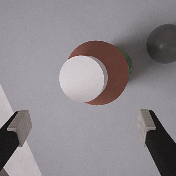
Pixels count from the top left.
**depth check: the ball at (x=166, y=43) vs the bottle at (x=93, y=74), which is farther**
ball

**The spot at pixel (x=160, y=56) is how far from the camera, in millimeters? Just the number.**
178

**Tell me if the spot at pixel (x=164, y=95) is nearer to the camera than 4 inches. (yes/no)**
No.

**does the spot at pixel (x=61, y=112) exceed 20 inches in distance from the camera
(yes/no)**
No.

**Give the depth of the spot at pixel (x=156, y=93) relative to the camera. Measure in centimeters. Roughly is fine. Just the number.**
22

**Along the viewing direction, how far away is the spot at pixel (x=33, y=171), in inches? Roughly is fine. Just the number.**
12

